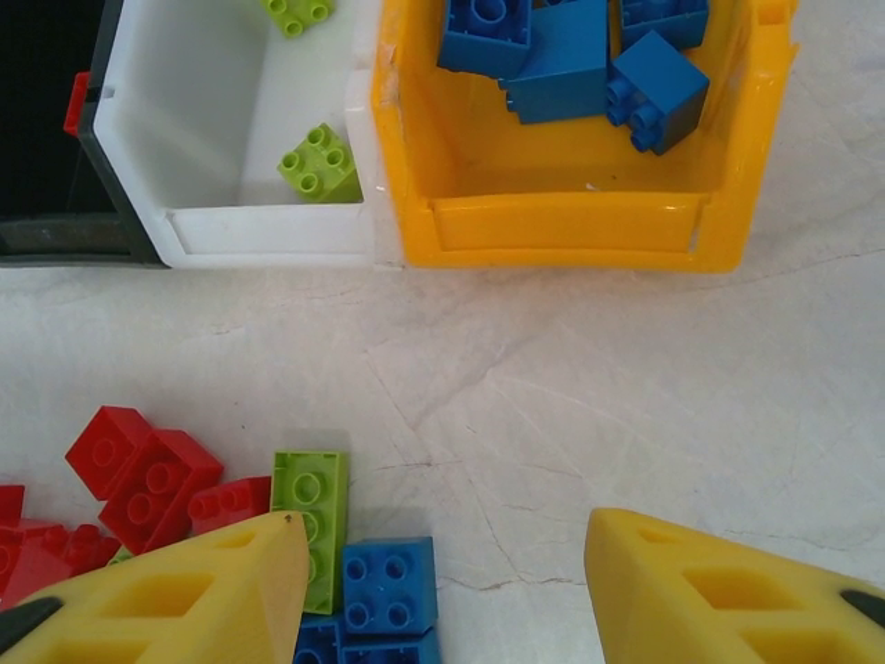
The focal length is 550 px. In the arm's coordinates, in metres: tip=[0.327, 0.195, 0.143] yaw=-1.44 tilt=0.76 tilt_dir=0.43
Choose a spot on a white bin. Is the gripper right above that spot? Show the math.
White bin: at (264, 233)
Spot straight below the gripper: (533, 502)
Offset right in the picture ≈ -0.100 m
Offset up in the picture ≈ 0.110 m
Picture right, in the arm's axes = (cos(yaw), sin(yaw)) = (cos(-1.44), sin(-1.44)) = (0.130, -0.991)
Picture up, in the arm's axes = (-sin(yaw), cos(yaw)) = (0.991, 0.130)
Move = offset right * picture right + offset up * picture up = -0.100 * (0.130, -0.991) + 0.110 * (0.991, 0.130) = (0.096, 0.113) m
Target = tip + move = (0.327, 0.195) + (0.096, 0.113) = (0.423, 0.308) m
Length of the move = sqrt(0.096^2 + 0.113^2) = 0.148 m
Lined up (within 0.02 m)? 0.148 >= 0.02, so no
